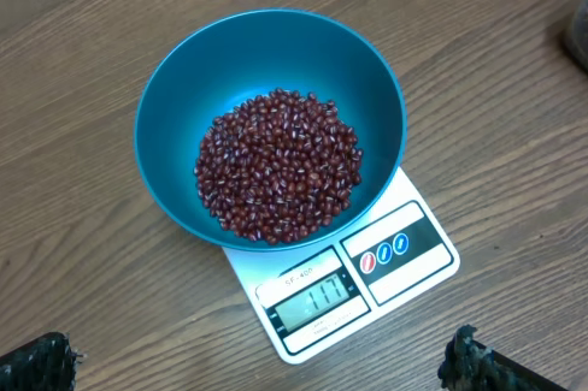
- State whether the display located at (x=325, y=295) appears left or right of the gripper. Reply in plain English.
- To center on the display located at (x=325, y=295), the arm must translate right.
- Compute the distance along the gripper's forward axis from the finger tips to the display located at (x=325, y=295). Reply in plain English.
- In the gripper's forward direction, the gap from the tips to the display located at (x=325, y=295) measures 163 mm.
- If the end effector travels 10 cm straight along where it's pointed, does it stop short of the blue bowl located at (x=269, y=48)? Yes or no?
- Yes
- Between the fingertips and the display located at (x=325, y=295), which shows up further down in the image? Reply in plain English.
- In the image, the fingertips appear further down.
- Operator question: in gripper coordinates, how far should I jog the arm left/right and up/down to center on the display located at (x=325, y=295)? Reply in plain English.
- In the gripper frame, pointing the fingers straight at the display located at (x=325, y=295) calls for a shift of 46 mm right and 106 mm down.
